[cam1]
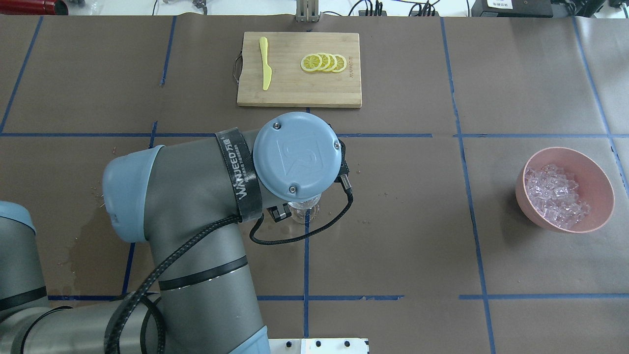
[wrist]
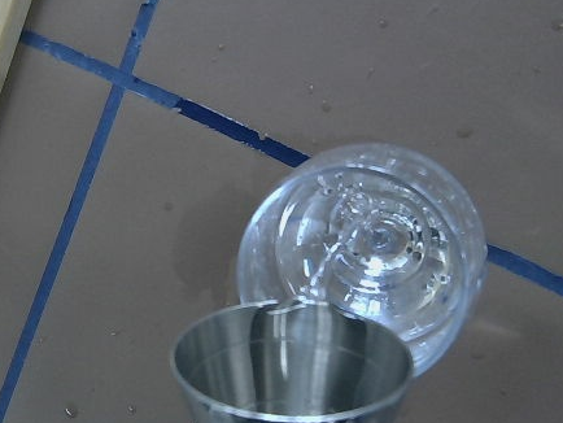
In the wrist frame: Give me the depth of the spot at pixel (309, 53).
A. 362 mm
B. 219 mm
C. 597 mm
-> A
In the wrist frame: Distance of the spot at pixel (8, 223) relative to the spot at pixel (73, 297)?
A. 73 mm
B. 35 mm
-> A
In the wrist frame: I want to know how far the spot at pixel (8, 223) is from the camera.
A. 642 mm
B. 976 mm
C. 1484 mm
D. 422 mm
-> D
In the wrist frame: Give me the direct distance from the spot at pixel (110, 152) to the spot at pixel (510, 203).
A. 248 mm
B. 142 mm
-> A
